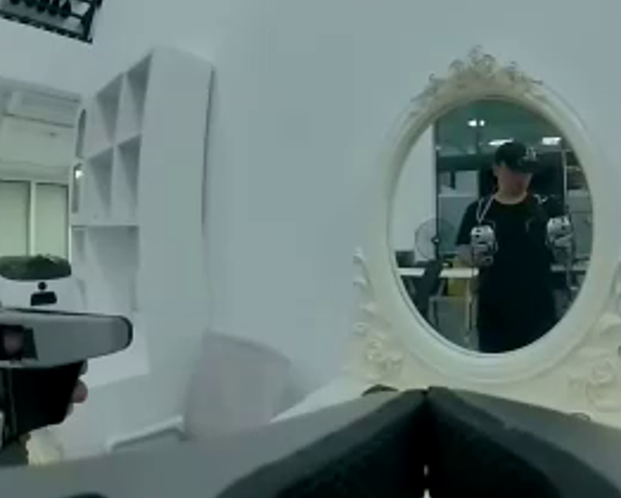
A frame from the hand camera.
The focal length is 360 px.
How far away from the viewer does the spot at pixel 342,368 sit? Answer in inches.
37.3 in
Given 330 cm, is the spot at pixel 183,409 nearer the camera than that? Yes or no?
yes
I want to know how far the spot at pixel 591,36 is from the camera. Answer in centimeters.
49.5 cm
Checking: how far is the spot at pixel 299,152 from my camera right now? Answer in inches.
40.9 in
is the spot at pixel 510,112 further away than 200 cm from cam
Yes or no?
no
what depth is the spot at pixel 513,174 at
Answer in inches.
25.4 in
